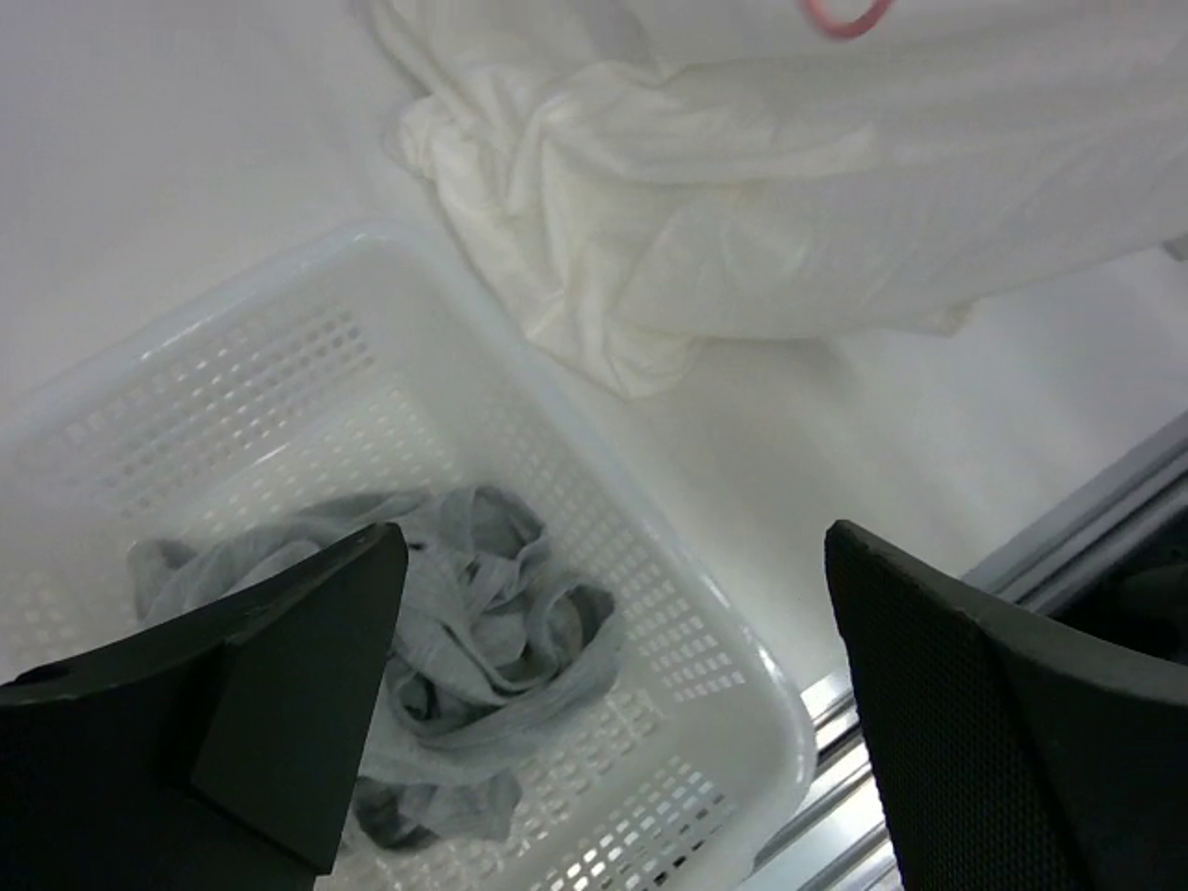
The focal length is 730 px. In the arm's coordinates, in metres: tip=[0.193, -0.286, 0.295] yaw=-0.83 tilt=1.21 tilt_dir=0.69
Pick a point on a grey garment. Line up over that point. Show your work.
Grey garment: pixel (505, 648)
Where the gripper would land: (552, 638)
Offset right in the picture ≈ -0.024 m
Offset up in the picture ≈ -0.005 m
Picture right, in the arm's axes = (cos(yaw), sin(yaw)) = (cos(-0.83), sin(-0.83)) = (0.675, -0.738)
Picture up, in the arm's axes = (-sin(yaw), cos(yaw)) = (0.738, 0.675)
Move = offset right × picture right + offset up × picture up = -0.024 × (0.675, -0.738) + (-0.005) × (0.738, 0.675) = (-0.020, 0.014) m
Target = tip + move = (0.193, -0.286) + (-0.020, 0.014) = (0.173, -0.272) m
Length of the move = √((-0.020)² + 0.014²) = 0.024 m
Lined up to begin with (within 0.02 m)? 0.024 ≥ 0.02, so no
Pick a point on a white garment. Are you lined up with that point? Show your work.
White garment: pixel (661, 184)
Where the gripper would land: (552, 638)
Offset right in the picture ≈ 0.063 m
Offset up in the picture ≈ 0.281 m
Picture right, in the arm's axes = (cos(yaw), sin(yaw)) = (cos(-0.83), sin(-0.83)) = (0.675, -0.738)
Picture up, in the arm's axes = (-sin(yaw), cos(yaw)) = (0.738, 0.675)
Move = offset right × picture right + offset up × picture up = 0.063 × (0.675, -0.738) + 0.281 × (0.738, 0.675) = (0.250, 0.143) m
Target = tip + move = (0.193, -0.286) + (0.250, 0.143) = (0.443, -0.143) m
Length of the move = √(0.250² + 0.143²) = 0.288 m
Lined up (within 0.02 m)? 0.288 ≥ 0.02, so no
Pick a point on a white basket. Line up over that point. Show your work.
White basket: pixel (357, 366)
Where the gripper would land: (552, 638)
Offset right in the picture ≈ -0.117 m
Offset up in the picture ≈ 0.153 m
Picture right, in the arm's axes = (cos(yaw), sin(yaw)) = (cos(-0.83), sin(-0.83)) = (0.675, -0.738)
Picture up, in the arm's axes = (-sin(yaw), cos(yaw)) = (0.738, 0.675)
Move = offset right × picture right + offset up × picture up = -0.117 × (0.675, -0.738) + 0.153 × (0.738, 0.675) = (0.034, 0.190) m
Target = tip + move = (0.193, -0.286) + (0.034, 0.190) = (0.227, -0.096) m
Length of the move = √(0.034² + 0.190²) = 0.193 m
Lined up to begin with (within 0.02 m)? 0.193 ≥ 0.02, so no
